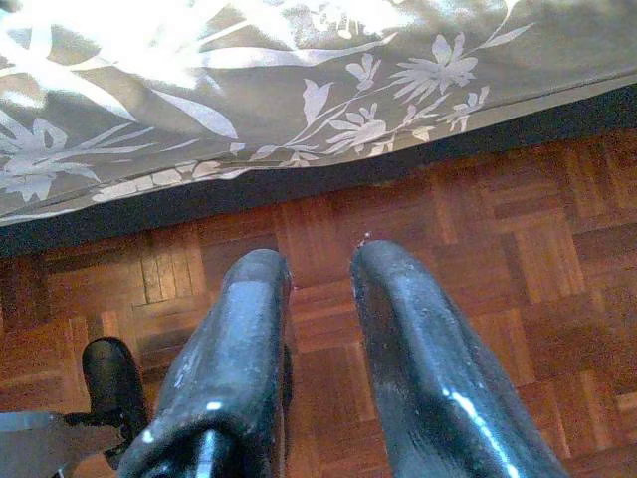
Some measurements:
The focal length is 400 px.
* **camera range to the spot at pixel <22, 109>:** 30 cm
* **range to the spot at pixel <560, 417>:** 70 cm
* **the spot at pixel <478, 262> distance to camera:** 72 cm
